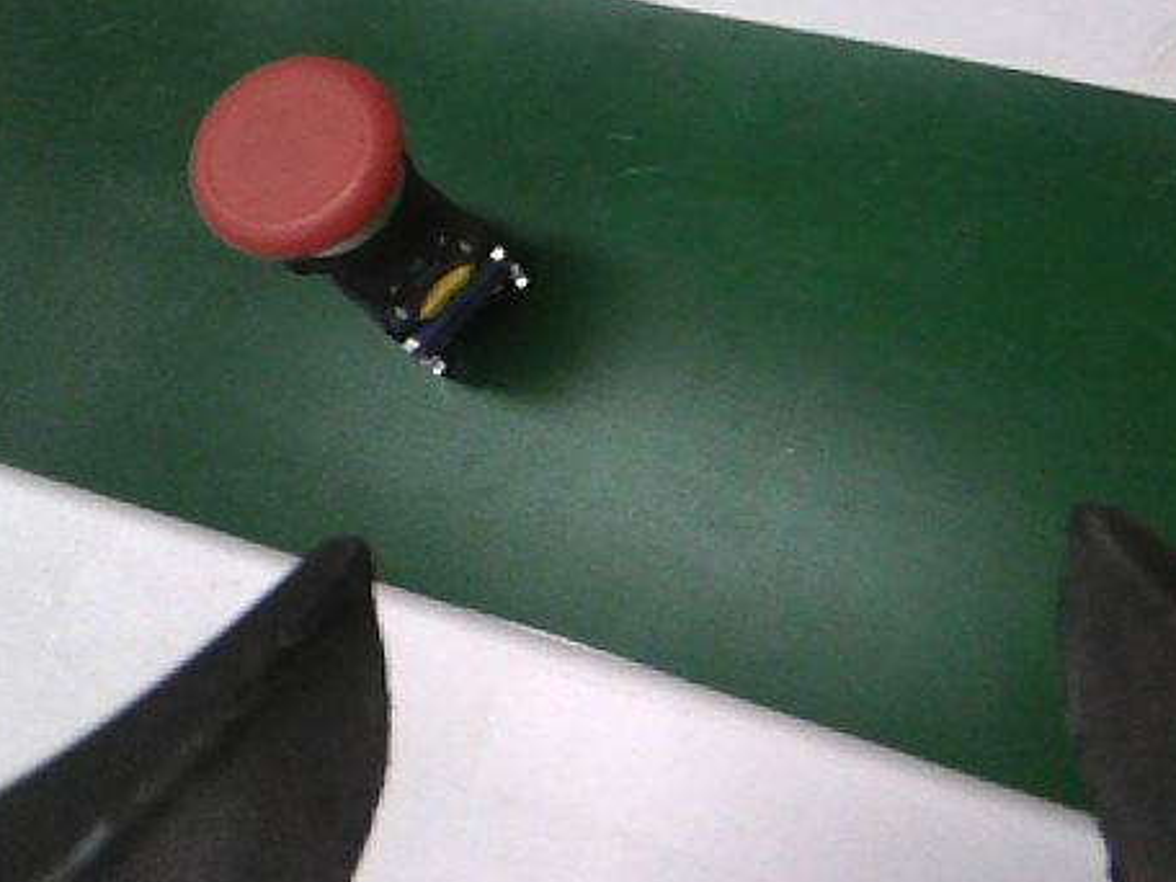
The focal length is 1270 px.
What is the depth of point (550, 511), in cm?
26.9
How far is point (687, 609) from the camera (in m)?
0.26
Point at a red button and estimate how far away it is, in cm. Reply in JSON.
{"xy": [297, 150], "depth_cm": 21.5}
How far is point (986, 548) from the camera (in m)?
0.25
